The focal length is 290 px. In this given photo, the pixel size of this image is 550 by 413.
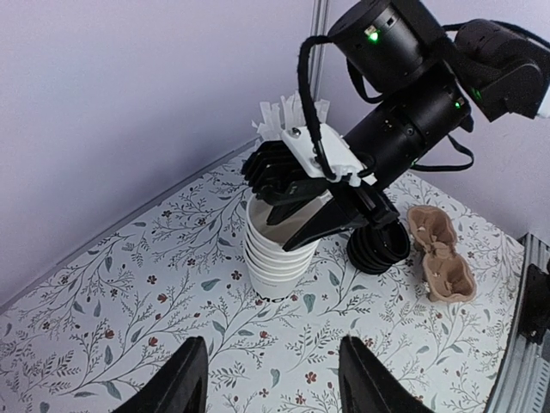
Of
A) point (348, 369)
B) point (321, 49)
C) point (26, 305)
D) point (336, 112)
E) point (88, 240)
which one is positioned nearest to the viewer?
point (348, 369)

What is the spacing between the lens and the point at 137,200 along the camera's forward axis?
55.7 centimetres

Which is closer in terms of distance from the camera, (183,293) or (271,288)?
(271,288)

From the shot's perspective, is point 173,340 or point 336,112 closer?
point 173,340

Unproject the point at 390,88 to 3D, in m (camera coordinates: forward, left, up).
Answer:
(0.187, -0.084, 0.081)

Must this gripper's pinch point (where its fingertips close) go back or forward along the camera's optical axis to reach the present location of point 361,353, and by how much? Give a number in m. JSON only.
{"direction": "back", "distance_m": 0.017}

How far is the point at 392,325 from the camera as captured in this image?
1.352 ft

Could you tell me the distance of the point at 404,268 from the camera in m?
0.487

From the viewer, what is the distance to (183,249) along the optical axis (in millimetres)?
494

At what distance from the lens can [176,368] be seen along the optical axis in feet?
0.228

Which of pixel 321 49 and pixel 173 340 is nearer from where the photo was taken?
pixel 173 340

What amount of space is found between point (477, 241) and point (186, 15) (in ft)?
2.415

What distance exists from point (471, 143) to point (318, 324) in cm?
55.0

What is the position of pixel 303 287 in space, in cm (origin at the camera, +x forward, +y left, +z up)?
(45.7, -5.0, -13.7)

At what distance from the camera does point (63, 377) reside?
0.308 metres

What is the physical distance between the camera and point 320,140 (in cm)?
16.3

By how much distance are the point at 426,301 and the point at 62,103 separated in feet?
2.189

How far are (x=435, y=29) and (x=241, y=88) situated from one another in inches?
20.47

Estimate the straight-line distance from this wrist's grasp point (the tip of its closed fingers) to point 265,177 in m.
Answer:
0.099

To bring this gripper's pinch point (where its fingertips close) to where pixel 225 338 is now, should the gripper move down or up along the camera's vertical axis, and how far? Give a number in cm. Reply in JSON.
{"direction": "down", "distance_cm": 14.5}

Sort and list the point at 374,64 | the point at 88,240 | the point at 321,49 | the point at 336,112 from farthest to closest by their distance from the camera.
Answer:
1. the point at 336,112
2. the point at 321,49
3. the point at 88,240
4. the point at 374,64

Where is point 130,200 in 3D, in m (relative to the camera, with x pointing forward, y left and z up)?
(0.544, 0.287, 0.003)

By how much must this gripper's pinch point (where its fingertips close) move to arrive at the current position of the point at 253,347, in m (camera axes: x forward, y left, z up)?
(0.290, 0.028, -0.155)

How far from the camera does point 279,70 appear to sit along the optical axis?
0.689 m

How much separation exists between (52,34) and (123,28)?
11.1cm

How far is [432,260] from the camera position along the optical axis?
18.19 inches

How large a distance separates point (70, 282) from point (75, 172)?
0.194m
